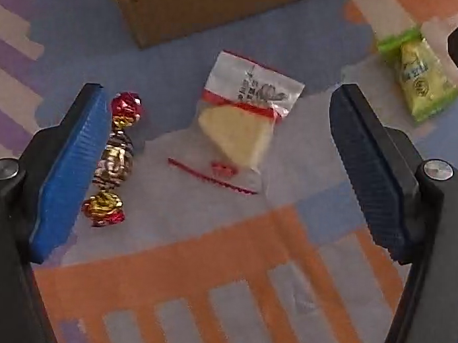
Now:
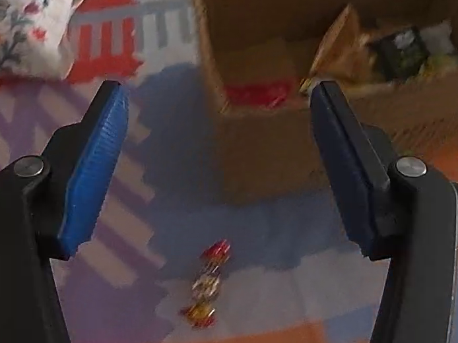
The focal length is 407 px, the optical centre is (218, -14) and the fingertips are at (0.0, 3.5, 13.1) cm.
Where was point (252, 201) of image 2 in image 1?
[168, 39]
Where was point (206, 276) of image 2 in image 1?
[109, 147]
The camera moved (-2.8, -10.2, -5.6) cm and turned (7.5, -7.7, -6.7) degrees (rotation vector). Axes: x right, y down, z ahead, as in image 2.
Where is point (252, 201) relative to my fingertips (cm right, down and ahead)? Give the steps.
Same point in image 1: (168, 39)
Lens distortion: too large to triangulate
Depth: about 25.4 cm
Right of the camera: about 2.3 cm
Down from the camera: about 15.0 cm
From the fingertips = (right, down, depth) - fingertips = (2.3, 15.0, 25.4) - (0.0, 3.5, 13.1) = (2.3, 11.5, 12.3) cm
If I closed now, would that point be between the fingertips? no
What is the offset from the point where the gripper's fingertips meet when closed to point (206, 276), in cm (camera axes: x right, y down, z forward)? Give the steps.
Same point in image 1: (109, 147)
Lens distortion: too large to triangulate
Depth: about 21.0 cm
Right of the camera: about -0.8 cm
Down from the camera: about 18.4 cm
From the fingertips = (right, down, depth) - fingertips = (-0.8, 18.4, 21.0) - (0.0, 3.5, 13.1) = (-0.8, 14.9, 7.9) cm
If I closed now, would that point be between the fingertips? no
